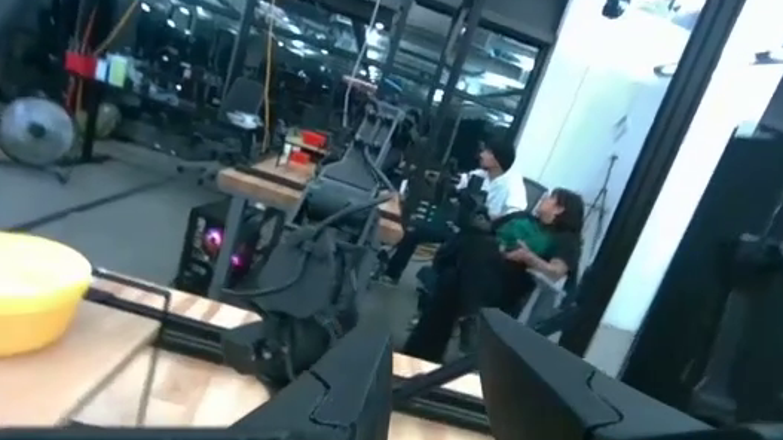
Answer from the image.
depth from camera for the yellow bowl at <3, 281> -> 0.347 meters
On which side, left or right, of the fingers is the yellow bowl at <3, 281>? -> left
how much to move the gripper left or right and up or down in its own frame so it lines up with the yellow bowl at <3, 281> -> left: 0.297 meters, down: 0.085 meters
